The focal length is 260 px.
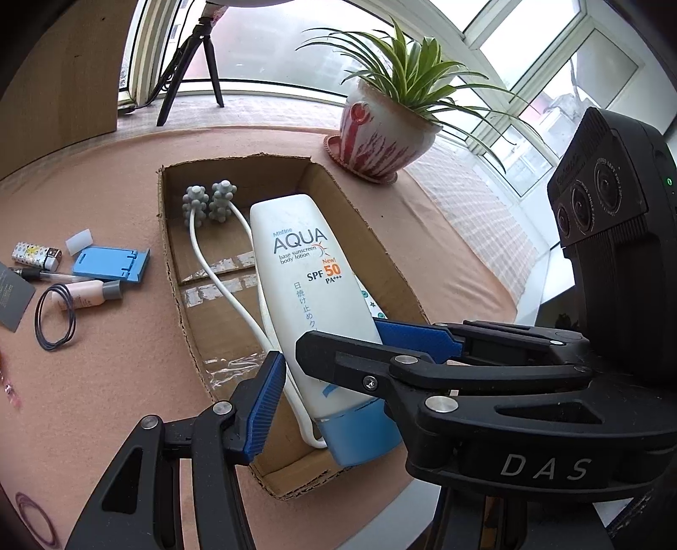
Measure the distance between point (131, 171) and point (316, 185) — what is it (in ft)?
0.779

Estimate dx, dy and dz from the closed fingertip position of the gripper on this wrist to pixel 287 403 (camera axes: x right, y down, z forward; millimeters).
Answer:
(-39, 52, 50)

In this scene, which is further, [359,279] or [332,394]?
[359,279]

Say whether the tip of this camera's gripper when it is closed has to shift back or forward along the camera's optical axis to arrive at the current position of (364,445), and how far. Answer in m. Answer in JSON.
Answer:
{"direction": "back", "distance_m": 0.030}

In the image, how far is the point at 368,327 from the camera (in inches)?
4.62

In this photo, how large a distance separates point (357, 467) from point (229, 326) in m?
0.157

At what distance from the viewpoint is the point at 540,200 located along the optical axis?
112.6 cm

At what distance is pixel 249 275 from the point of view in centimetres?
22.4

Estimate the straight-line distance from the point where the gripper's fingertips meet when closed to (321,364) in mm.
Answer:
36

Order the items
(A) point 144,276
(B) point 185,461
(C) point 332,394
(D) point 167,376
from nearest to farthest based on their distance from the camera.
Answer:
(C) point 332,394 → (B) point 185,461 → (D) point 167,376 → (A) point 144,276

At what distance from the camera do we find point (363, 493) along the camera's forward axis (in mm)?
167

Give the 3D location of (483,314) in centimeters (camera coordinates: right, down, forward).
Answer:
(23.1, 4.2, 37.0)

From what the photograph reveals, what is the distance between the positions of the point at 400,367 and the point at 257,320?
16.3 cm

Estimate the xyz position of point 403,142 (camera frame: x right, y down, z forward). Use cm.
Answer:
(9.4, -21.5, 33.0)

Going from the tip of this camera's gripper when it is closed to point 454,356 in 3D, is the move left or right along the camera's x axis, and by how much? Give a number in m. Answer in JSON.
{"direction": "right", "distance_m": 0.056}

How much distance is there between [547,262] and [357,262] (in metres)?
1.133

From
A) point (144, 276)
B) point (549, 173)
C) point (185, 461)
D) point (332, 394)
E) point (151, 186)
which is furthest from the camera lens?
point (549, 173)

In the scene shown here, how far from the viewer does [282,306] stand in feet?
0.368

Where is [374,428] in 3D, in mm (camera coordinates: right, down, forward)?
(15, 61, 102)

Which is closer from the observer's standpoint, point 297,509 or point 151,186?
point 297,509

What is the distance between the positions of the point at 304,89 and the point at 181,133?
0.411m

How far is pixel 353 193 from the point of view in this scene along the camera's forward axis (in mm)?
375

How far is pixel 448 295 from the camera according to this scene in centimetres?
35.0

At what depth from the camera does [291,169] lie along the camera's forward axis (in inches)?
10.06

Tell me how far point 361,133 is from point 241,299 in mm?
294

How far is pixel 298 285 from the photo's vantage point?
114 mm

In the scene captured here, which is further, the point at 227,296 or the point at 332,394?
the point at 227,296
